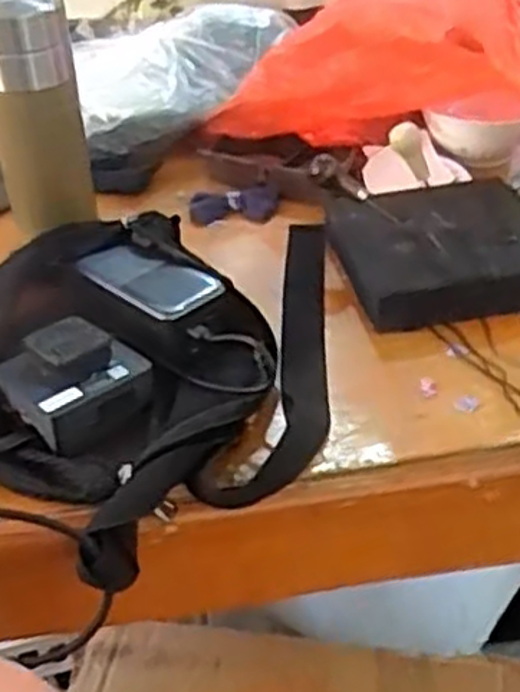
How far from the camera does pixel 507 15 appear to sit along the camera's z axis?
714 mm

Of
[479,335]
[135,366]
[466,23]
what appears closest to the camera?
[135,366]

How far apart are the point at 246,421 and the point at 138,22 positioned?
21.49 inches

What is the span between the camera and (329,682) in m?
0.736

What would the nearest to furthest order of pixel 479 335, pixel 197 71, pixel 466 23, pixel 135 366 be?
pixel 135 366 < pixel 479 335 < pixel 466 23 < pixel 197 71

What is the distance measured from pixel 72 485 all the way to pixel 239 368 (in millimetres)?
139

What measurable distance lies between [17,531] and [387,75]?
0.489 m

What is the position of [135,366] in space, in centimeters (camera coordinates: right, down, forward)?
(-7.7, 1.3, 58.3)

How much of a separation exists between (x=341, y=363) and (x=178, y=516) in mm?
156

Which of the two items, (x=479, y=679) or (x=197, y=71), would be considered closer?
(x=479, y=679)

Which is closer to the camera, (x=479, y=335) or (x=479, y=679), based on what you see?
(x=479, y=335)

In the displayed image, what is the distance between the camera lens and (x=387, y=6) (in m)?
0.733

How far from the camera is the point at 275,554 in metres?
0.564

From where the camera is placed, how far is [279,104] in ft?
2.730

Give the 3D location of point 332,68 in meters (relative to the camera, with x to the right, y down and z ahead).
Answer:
(0.062, -0.237, 0.797)

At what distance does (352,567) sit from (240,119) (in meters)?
0.439

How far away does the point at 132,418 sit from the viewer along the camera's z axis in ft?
1.882

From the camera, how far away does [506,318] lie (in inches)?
25.59

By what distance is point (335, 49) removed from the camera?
78.5 centimetres

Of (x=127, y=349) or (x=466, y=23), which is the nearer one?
(x=127, y=349)

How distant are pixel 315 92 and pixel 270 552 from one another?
0.432m

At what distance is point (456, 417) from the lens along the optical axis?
572 millimetres

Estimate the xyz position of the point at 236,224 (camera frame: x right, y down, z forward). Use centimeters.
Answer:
(-2.0, -10.1, 78.0)
